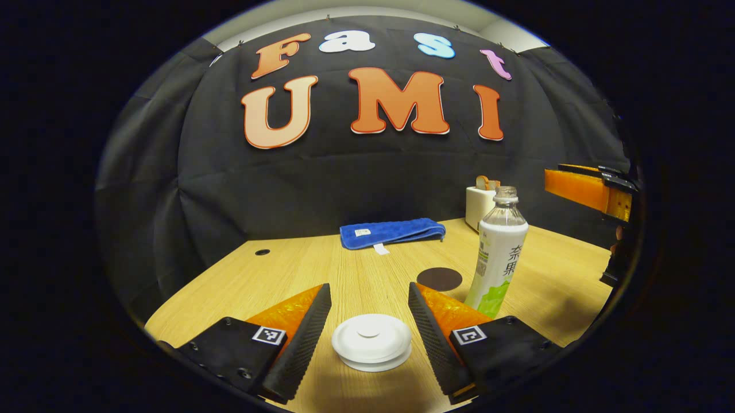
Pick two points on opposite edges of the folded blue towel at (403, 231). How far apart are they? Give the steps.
Physical size ≈ 34.4 cm
Edges: (340, 238), (443, 227)
Size in pixels = √((443 − 340)² + (238 − 227)²) = 104 px
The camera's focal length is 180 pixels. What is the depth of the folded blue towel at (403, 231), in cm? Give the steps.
Distance = focal length × physical size ÷ size in pixels = 180 × 34.4 ÷ 104 = 59.5 cm
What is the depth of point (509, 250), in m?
0.15
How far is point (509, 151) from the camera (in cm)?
57.0
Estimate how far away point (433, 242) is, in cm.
54.0
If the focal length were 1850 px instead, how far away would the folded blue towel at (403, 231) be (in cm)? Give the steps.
Distance = focal length × physical size ÷ size in pixels = 1850 × 34.4 ÷ 104 = 611.9 cm
